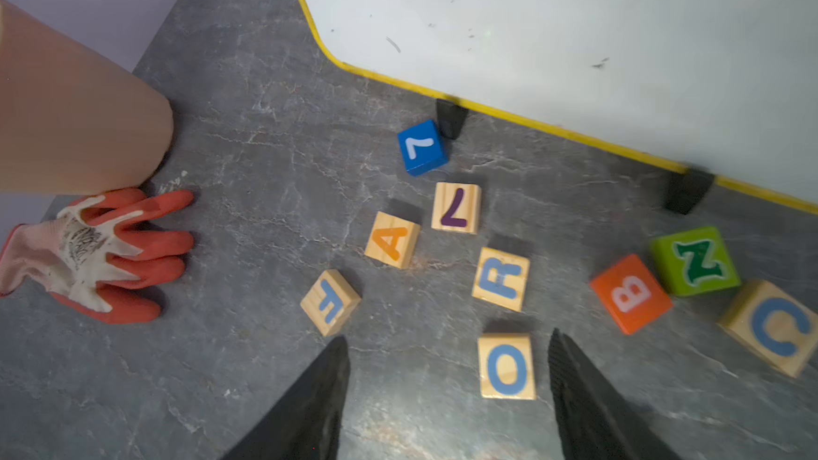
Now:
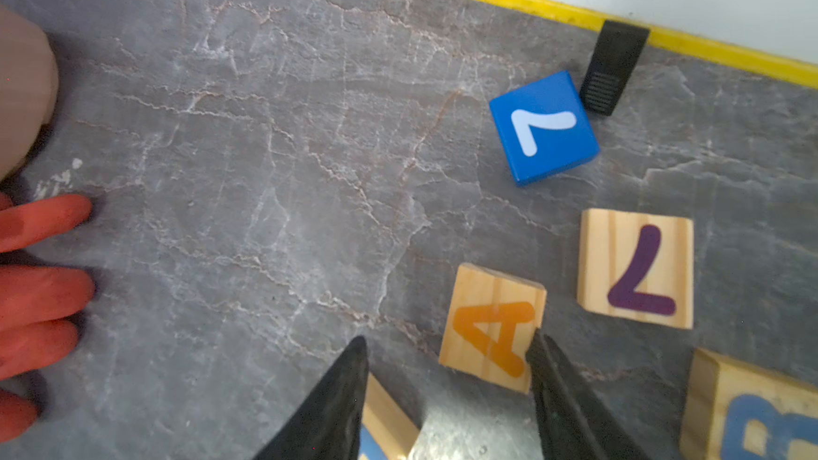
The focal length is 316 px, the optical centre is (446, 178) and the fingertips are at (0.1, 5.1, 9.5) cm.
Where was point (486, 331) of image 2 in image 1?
[385, 240]
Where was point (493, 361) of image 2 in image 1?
[387, 253]
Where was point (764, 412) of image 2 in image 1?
[497, 264]
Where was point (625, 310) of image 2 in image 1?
[447, 226]
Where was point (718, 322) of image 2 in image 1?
[497, 235]
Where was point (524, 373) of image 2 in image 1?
[399, 258]
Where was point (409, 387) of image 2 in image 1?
[357, 278]
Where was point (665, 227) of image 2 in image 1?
[466, 189]
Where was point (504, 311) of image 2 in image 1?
[394, 231]
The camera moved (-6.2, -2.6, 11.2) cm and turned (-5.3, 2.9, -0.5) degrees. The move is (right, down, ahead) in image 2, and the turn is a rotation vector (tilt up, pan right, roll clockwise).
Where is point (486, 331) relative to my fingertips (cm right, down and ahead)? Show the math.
In image 1: (385, 240)
Lens distortion: small
Corrected for the turn = (385, 240) rotated by (5.3, -2.9, 0.5) degrees = (369, 210)
Parallax in y = 210 - 331 = -121 px
Pixels from centre = 210 - 178 = 32 px
Depth = (focal length · move down - pixels from centre · move ahead) / parallax = (316 · (-2.6) - 32 · 11.2) / (-121) = (-821.6 - 358.4) / (-121) = -1180 / (-121) = 9.8 cm
Right of the camera ≈ 1.2 cm
Down from the camera ≈ 4.4 cm
From the fingertips = (right, down, depth) - fingertips = (1.2, 4.4, 9.8) - (0.1, 5.1, 9.5) = (1.1, -0.7, 0.3) cm
Between the fingers? maybe
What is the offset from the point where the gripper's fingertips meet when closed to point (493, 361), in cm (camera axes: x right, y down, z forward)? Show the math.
In image 1: (387, 253)
Lens distortion: small
Corrected for the turn = (387, 253) rotated by (5.3, -2.9, 0.5) degrees = (371, 223)
Parallax in y = 223 - 361 = -138 px
Pixels from centre = 223 - 178 = 45 px
Depth = (focal length · move down - pixels from centre · move ahead) / parallax = (316 · (-2.6) - 45 · 11.2) / (-138) = (-821.6 - 504) / (-138) = -1325.6 / (-138) = 9.6 cm
Right of the camera ≈ 1.4 cm
Down from the camera ≈ 5.2 cm
From the fingertips = (right, down, depth) - fingertips = (1.4, 5.2, 9.6) - (0.1, 5.1, 9.5) = (1.3, 0.1, 0.1) cm
Between the fingers? yes
